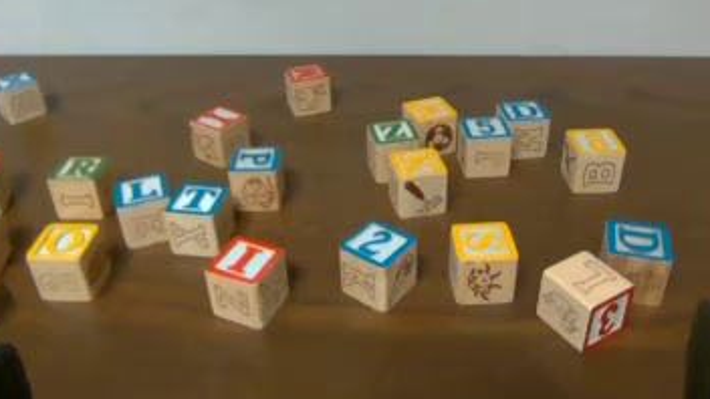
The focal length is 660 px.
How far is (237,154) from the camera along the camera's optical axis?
16.04 inches

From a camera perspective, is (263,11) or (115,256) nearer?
(115,256)

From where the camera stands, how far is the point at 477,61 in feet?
1.945

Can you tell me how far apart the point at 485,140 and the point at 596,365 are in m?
0.164

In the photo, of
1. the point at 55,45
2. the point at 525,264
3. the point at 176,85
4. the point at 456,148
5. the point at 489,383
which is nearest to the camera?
the point at 489,383

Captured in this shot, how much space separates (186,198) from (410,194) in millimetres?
130

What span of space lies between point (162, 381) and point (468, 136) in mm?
232

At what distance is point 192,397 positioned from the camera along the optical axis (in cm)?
29.9

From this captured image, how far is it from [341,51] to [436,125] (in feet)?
0.713

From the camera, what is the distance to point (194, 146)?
1.513ft

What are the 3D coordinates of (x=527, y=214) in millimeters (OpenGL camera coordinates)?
(105, -9, -399)

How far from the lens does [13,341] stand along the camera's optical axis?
1.086ft

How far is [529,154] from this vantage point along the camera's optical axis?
1.465ft

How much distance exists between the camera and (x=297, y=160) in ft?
1.519

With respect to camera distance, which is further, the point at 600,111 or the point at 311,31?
the point at 311,31

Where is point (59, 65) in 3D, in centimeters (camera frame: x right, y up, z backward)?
(-28.3, 12.9, -61.9)

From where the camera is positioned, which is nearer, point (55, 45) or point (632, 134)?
point (632, 134)

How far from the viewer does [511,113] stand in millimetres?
440

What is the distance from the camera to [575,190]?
1.364 ft

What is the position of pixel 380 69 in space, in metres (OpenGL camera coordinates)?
(0.023, 0.117, -0.584)

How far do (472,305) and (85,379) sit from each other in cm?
19.1

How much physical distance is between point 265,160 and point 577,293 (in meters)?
0.199

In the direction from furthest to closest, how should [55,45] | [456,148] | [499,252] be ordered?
[55,45]
[456,148]
[499,252]
